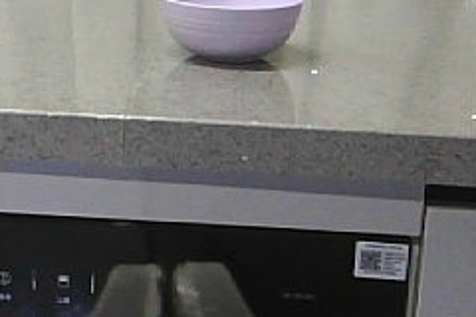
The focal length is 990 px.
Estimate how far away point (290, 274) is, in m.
0.769
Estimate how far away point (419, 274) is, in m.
0.759
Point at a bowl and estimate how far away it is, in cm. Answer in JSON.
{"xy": [223, 22], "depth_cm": 84.9}
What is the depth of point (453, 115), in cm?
75.6
